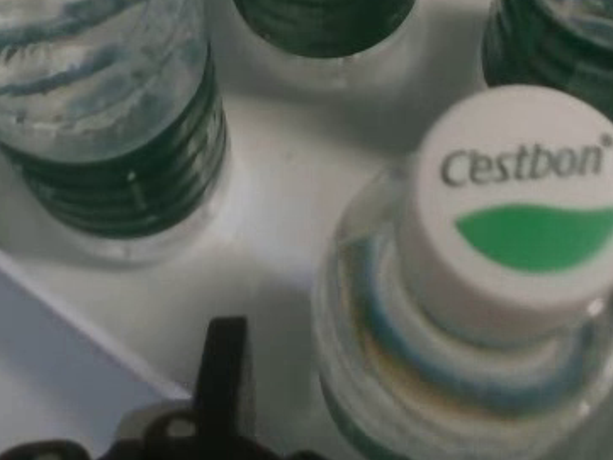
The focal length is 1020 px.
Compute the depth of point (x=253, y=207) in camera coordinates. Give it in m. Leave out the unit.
0.334

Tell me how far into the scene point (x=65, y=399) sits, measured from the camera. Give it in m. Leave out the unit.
0.319

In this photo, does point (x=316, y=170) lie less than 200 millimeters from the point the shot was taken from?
No.

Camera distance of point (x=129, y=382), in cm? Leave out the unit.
32.0

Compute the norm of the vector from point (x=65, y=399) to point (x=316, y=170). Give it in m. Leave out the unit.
0.107

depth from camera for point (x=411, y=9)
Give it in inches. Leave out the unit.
12.7

